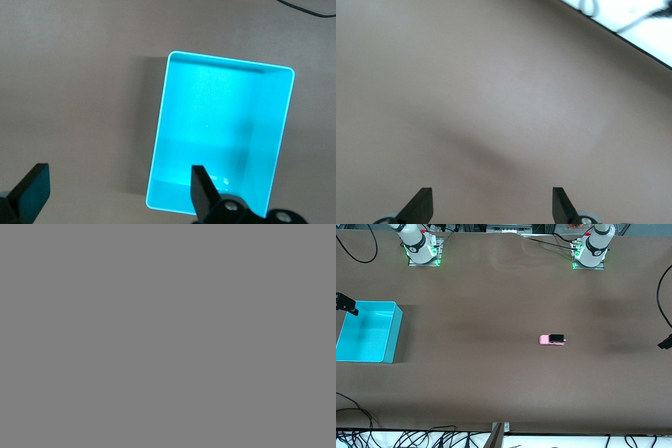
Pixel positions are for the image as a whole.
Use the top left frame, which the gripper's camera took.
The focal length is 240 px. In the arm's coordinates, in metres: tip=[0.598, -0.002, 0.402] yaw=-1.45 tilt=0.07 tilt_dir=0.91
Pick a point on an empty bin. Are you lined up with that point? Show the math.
Empty bin: pixel (218, 112)
Spot straight below the gripper: (141, 96)
Error right in the picture: about 0.175 m
Error up in the picture: about -0.037 m
Picture right, in the arm's axes = (cos(yaw), sin(yaw)) = (cos(-1.45), sin(-1.45)) = (0.121, -0.993)
Picture up, in the arm's axes = (-sin(yaw), cos(yaw)) = (0.993, 0.121)
Move = error right * picture right + error up * picture up = 0.175 * (0.121, -0.993) + (-0.037) * (0.993, 0.121) = (-0.016, -0.178) m
Goal = tip + move = (0.598, -0.002) + (-0.016, -0.178) = (0.582, -0.180) m
Distance to move = sqrt((-0.016)^2 + (-0.178)^2) = 0.179 m
Lined up (within 0.02 m)? 0.179 >= 0.02, so no
